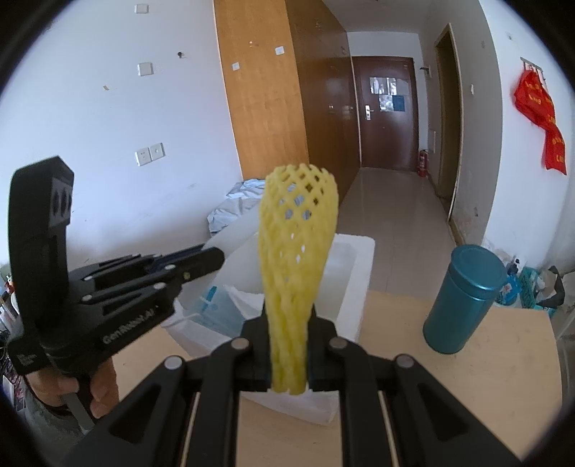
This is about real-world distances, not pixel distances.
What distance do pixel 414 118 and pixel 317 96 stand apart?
7.959 feet

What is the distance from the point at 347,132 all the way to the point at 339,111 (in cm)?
45.8

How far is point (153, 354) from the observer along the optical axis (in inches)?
12.18

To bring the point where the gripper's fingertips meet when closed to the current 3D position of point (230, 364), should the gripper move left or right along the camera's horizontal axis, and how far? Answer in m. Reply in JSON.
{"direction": "left", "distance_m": 0.021}

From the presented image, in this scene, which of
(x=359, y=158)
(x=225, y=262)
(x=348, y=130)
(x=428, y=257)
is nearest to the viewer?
(x=225, y=262)

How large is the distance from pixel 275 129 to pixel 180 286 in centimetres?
151.1

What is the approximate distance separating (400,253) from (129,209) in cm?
186.1

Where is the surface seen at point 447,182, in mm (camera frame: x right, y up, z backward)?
(1974, 768, -2134)

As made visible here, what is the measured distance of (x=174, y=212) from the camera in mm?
1196

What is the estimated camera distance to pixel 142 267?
0.145 m

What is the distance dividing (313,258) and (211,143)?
1.549 metres

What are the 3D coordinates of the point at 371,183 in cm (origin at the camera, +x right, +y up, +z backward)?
(119.0, 87.9, -292.9)

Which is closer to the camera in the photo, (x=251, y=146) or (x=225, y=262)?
(x=225, y=262)

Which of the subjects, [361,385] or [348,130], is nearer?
[361,385]

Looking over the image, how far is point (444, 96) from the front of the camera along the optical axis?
1.562 metres

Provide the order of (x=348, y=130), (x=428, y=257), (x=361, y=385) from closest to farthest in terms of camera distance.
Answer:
(x=361, y=385), (x=428, y=257), (x=348, y=130)

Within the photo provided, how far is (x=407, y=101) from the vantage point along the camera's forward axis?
2.610 metres

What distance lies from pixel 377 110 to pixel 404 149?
2.640ft

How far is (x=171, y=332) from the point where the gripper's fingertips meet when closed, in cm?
12.3

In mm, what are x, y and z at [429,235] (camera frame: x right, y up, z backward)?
(1303, 83, -1724)

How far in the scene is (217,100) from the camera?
4.225 ft

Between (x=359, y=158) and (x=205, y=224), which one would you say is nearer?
(x=205, y=224)

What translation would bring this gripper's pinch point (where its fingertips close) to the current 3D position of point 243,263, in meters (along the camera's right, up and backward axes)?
(-0.057, 0.012, -0.143)

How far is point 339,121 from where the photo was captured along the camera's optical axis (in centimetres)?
206.5

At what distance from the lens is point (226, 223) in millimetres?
1351

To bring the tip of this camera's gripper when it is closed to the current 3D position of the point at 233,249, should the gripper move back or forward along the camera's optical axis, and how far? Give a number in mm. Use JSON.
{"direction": "forward", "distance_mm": 53}

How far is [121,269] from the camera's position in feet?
0.438
